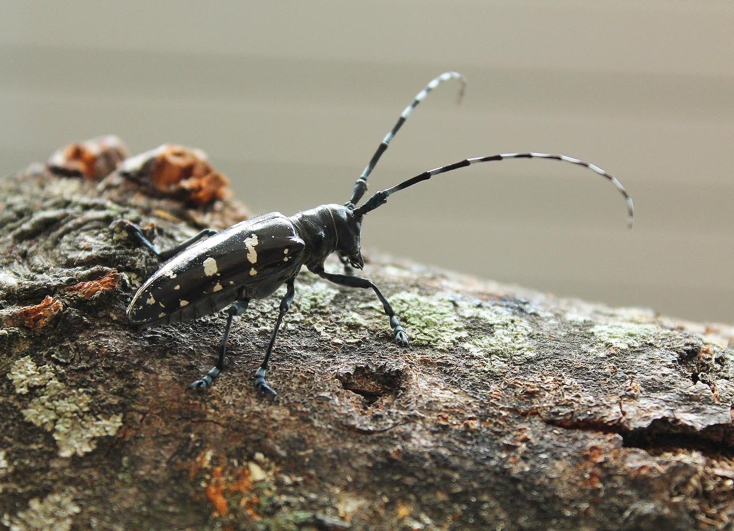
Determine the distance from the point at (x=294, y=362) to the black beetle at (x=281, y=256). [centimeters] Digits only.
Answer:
1
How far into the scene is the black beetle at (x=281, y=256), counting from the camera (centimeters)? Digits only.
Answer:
8
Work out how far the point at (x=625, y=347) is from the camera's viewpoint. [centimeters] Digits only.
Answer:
8
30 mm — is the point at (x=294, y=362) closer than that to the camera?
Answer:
No.
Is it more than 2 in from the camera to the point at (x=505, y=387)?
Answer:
Yes.
